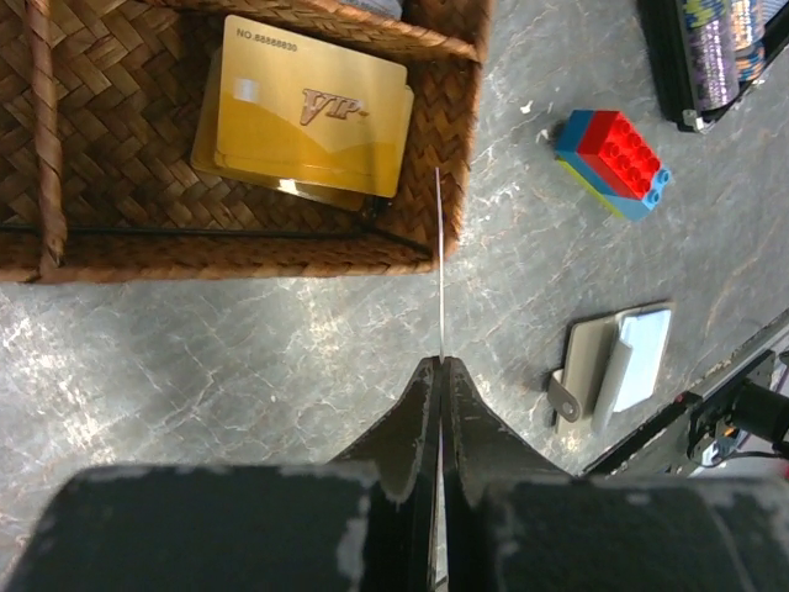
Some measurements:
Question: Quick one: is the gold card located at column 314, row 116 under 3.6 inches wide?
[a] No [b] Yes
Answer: [b] Yes

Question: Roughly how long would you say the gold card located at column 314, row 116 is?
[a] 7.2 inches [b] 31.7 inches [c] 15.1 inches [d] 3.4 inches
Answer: [d] 3.4 inches

